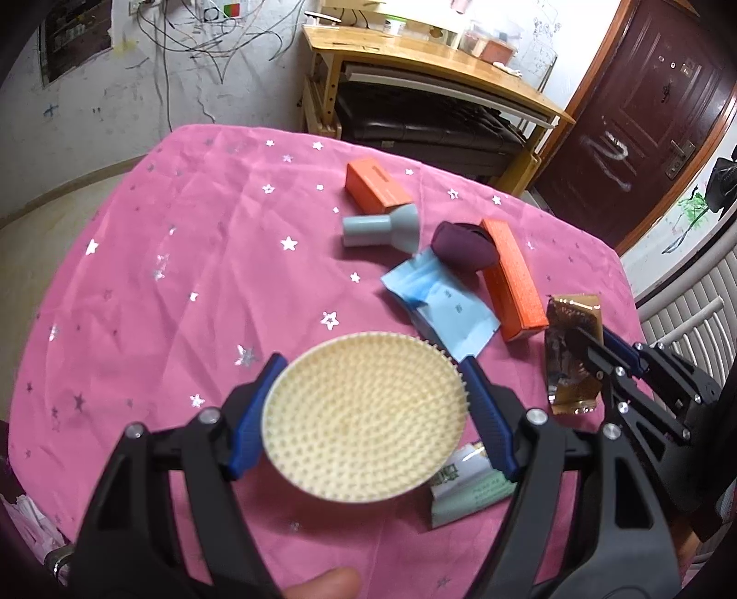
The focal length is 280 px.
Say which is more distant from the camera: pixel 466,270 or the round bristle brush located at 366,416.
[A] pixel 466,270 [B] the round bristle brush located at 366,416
[A]
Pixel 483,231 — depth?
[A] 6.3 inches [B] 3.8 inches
[A]
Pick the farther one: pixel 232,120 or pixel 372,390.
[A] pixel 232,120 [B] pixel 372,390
[A]
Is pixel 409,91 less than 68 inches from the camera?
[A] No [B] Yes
[B]
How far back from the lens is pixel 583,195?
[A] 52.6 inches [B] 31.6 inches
[A]
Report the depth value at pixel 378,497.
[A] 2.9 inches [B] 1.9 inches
[A]
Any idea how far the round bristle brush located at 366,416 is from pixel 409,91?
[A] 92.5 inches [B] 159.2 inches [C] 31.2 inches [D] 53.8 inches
[D]
